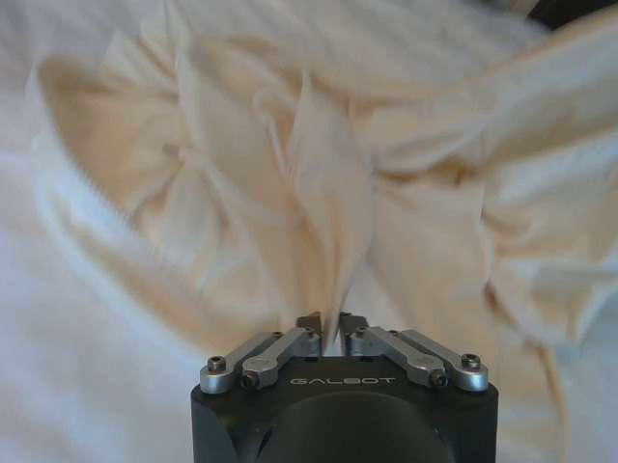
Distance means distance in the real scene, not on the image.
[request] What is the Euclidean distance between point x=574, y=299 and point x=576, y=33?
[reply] Roughly 23.8 cm in a straight line.
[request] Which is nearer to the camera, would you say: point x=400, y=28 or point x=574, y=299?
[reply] Looks like point x=574, y=299.
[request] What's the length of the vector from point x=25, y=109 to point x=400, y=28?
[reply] My estimate is 88.9 cm.
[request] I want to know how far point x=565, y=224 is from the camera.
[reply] Looks like 37.1 cm.
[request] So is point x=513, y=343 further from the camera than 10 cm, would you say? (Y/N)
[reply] Y
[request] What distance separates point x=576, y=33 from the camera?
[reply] About 33.3 cm from the camera.
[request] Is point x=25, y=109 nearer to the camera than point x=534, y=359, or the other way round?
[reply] Point x=25, y=109.
